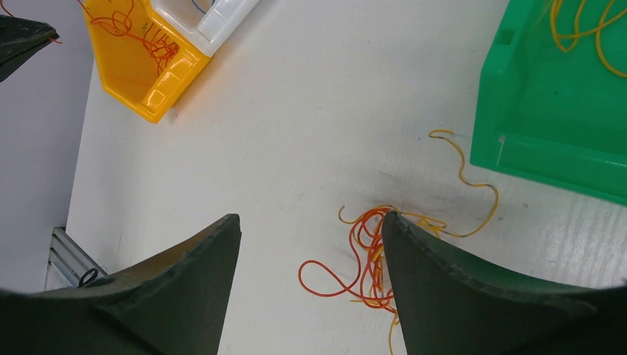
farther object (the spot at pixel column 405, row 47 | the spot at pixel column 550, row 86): spot at pixel column 405, row 47
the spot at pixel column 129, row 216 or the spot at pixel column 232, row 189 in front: spot at pixel column 232, row 189
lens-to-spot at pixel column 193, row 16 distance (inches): 13.9
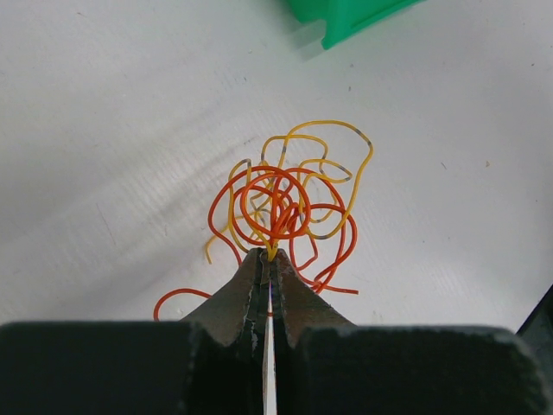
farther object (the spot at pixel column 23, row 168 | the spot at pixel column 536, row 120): spot at pixel column 536, row 120
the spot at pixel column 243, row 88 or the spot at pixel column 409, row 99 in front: spot at pixel column 243, row 88
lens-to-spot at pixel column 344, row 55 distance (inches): 10.2
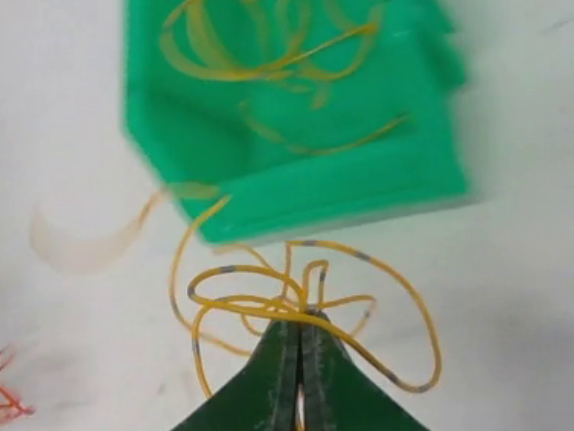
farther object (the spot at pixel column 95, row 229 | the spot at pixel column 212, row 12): spot at pixel column 95, row 229
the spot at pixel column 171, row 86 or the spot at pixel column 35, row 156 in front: spot at pixel column 171, row 86
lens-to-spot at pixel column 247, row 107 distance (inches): 12.9
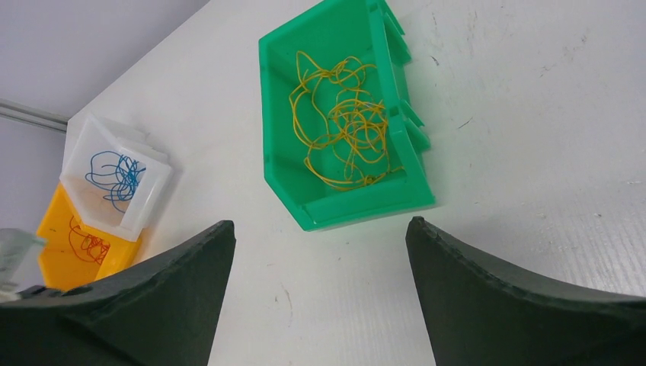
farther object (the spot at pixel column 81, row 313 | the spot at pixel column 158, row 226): spot at pixel column 158, row 226
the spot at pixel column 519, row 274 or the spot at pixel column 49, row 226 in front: spot at pixel column 519, row 274
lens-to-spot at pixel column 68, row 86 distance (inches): 27.1
